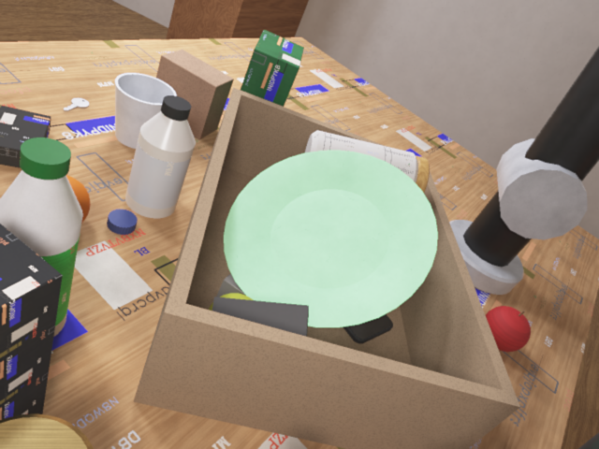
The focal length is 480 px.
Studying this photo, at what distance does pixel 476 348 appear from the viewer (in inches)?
17.97

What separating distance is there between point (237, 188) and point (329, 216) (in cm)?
19.6

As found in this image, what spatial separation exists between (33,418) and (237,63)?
0.897 m

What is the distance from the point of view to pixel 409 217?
517mm

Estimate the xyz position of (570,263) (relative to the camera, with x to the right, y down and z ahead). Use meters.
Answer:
(0.525, 0.075, 0.933)

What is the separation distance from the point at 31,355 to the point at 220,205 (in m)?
0.364

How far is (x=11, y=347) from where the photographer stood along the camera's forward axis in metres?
0.274

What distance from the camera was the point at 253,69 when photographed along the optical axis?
2.175 feet

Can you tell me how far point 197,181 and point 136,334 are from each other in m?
0.271

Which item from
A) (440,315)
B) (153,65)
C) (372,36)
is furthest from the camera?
(372,36)

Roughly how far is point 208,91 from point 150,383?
0.450 m

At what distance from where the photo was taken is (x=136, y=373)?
42.2 cm

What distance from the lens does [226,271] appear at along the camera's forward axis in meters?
0.553

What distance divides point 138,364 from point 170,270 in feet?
0.399

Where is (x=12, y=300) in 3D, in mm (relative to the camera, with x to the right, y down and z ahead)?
(-149, 40, 249)

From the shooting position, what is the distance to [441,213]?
60.8 centimetres

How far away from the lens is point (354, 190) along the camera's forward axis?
554 mm

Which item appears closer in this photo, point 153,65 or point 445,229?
point 445,229

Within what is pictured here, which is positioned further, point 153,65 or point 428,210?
point 153,65

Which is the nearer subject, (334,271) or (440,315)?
(334,271)

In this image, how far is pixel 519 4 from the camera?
2.274 meters

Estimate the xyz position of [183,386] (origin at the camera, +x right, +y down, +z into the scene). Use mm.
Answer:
(-93, 131, 388)

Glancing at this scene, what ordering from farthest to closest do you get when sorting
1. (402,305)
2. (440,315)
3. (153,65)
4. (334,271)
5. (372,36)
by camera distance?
(372,36) > (153,65) > (402,305) > (440,315) > (334,271)
